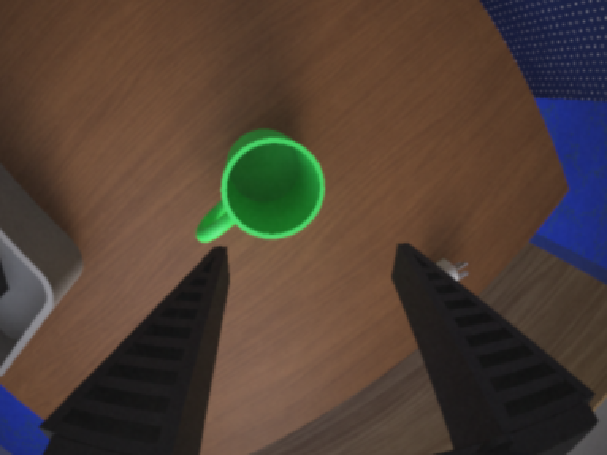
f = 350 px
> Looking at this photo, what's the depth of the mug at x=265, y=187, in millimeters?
around 292 mm
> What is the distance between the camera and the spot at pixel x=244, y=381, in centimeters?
around 36.8 cm
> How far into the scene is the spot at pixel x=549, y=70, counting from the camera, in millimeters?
around 480 mm
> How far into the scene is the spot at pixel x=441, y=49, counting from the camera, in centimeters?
around 28.2 cm
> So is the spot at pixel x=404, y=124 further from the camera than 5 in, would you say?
yes
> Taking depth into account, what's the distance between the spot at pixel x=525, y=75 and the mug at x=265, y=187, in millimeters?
around 599 mm
